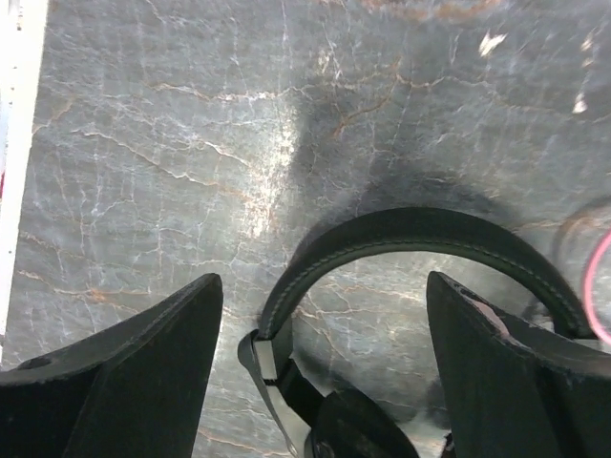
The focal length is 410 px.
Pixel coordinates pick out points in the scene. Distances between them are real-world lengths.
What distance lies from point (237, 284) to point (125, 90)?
0.114m

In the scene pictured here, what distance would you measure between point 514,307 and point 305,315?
0.114 metres

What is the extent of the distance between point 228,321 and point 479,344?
0.178m

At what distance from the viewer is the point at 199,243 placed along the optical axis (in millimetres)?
229

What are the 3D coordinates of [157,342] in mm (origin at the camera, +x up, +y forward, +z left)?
(-25, 92, 33)

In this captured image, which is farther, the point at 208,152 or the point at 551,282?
the point at 208,152

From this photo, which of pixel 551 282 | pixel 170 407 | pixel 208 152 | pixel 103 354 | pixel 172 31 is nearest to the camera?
pixel 103 354

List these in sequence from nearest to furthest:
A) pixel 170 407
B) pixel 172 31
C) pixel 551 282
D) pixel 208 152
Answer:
pixel 170 407
pixel 551 282
pixel 172 31
pixel 208 152

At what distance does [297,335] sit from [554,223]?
15.0cm

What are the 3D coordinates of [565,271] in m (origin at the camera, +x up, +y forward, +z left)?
(-0.021, 0.200, -0.132)

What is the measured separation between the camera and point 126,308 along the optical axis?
0.257 meters

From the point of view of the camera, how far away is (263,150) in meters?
0.202

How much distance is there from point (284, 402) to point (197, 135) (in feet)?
0.466

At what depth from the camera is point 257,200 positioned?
0.213 meters

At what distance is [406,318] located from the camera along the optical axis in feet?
0.744

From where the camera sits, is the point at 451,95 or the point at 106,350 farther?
the point at 451,95

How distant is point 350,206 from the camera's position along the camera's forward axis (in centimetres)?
20.6

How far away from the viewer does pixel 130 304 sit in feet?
0.835

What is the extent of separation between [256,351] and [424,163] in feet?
0.406

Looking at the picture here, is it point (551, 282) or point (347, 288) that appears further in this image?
point (347, 288)

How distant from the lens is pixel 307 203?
0.686ft

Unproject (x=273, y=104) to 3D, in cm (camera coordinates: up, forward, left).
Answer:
(5.8, 19.2, 1.5)

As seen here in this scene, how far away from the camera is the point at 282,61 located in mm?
184
